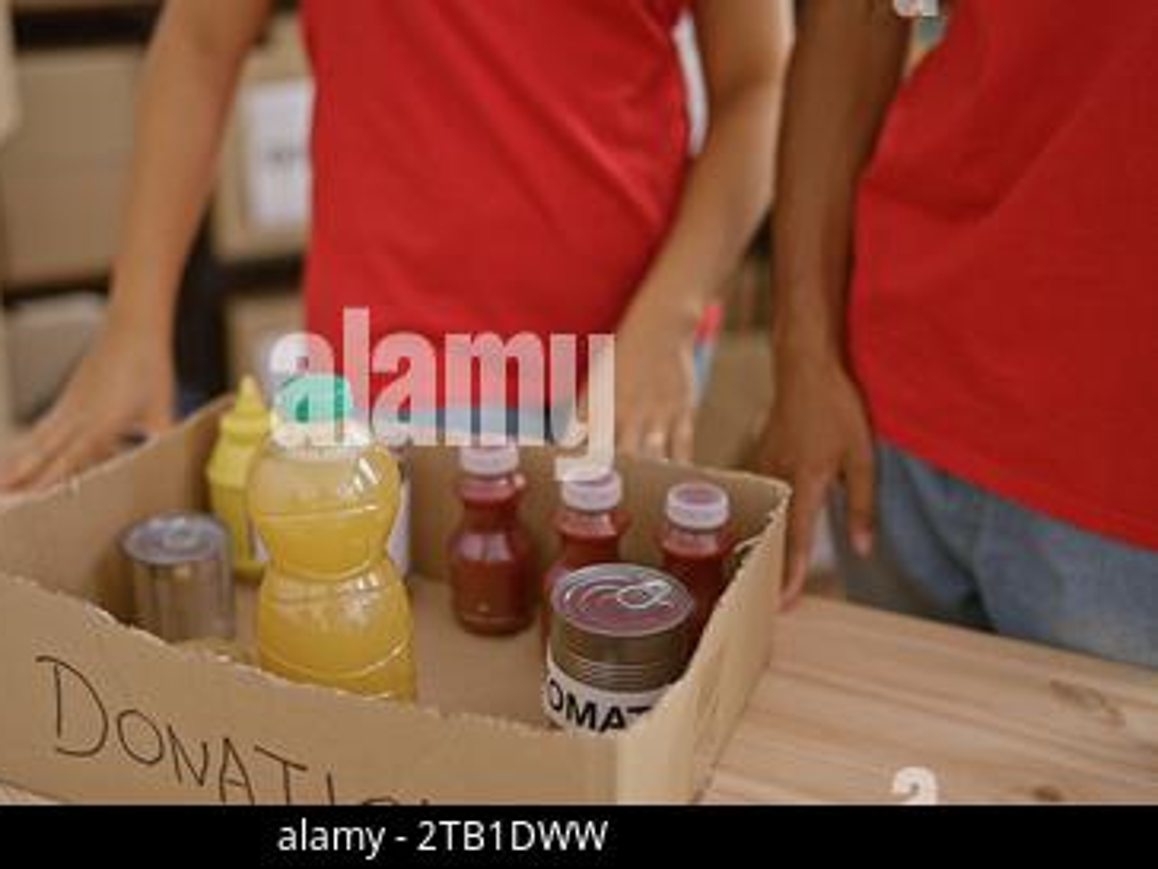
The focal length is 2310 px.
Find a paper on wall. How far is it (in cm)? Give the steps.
Location: (278, 154)
Edge pixels: (278, 84), (278, 227)
Size in pixels = 227 − 84 = 143 px
Physical size ≈ 16.4 cm
Distance = focal length × physical size ÷ size in pixels = 2310 × 16.4 ÷ 143 = 264.9 cm
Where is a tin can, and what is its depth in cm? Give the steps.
Location: (615, 644)
Edge pixels: (571, 727), (653, 571)
Size in pixels = √((653 − 571)² + (727 − 571)²) = 176 px
Physical size ≈ 9.0 cm
Distance = focal length × physical size ÷ size in pixels = 2310 × 9.0 ÷ 176 = 118.1 cm
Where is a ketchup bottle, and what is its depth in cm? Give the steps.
Location: (491, 545)
Edge pixels: (488, 447), (491, 631)
Size in pixels = √((491 − 488)² + (631 − 447)²) = 184 px
Physical size ≈ 10.9 cm
Distance = focal length × physical size ÷ size in pixels = 2310 × 10.9 ÷ 184 = 136.8 cm
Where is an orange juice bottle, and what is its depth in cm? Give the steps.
Location: (329, 549)
Edge pixels: (306, 377), (348, 689)
Size in pixels = √((348 − 306)² + (689 − 377)²) = 315 px
Physical size ≈ 16.7 cm
Distance = focal length × physical size ÷ size in pixels = 2310 × 16.7 ÷ 315 = 122.5 cm
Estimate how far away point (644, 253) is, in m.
1.528
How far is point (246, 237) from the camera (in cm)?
269.4
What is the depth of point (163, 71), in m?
1.609
